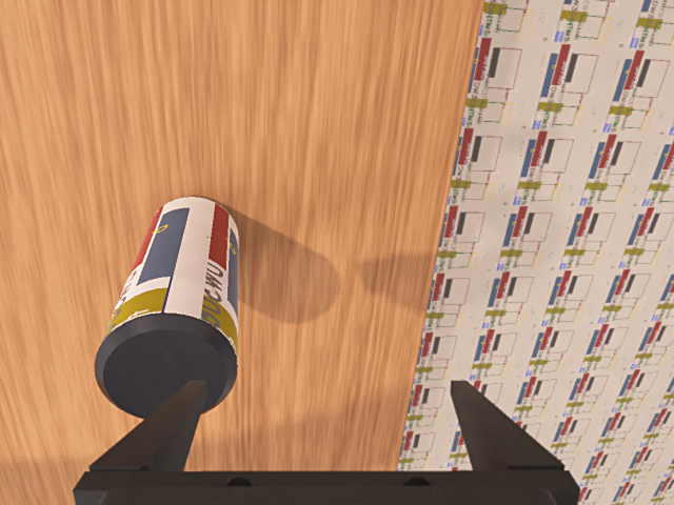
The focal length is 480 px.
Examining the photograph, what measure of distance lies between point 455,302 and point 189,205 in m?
1.273

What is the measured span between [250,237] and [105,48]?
0.130m

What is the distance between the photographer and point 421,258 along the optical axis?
13.34 inches

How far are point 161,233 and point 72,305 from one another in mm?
113

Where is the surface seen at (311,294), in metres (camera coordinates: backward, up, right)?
(-0.336, -0.029, -0.018)

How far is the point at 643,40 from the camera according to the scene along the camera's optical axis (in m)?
1.191

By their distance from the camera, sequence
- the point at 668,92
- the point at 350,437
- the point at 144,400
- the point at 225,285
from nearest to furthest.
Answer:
the point at 144,400, the point at 225,285, the point at 350,437, the point at 668,92

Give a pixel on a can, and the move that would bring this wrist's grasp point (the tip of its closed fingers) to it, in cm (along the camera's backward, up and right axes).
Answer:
(175, 311), offset (-3.3, 1.8, -5.7)

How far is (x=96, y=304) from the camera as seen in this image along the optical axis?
1.017ft

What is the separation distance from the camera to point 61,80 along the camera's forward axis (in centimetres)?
25.0

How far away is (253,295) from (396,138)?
14.1cm

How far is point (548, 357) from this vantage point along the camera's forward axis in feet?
5.343

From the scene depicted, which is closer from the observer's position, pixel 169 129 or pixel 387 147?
pixel 169 129

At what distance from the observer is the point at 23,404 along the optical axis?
33.4 cm

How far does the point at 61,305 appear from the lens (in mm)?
306

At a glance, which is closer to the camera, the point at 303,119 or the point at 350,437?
the point at 303,119

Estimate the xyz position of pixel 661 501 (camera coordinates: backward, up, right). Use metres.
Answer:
(-2.174, -1.129, 1.473)

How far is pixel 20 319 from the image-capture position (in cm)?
30.5
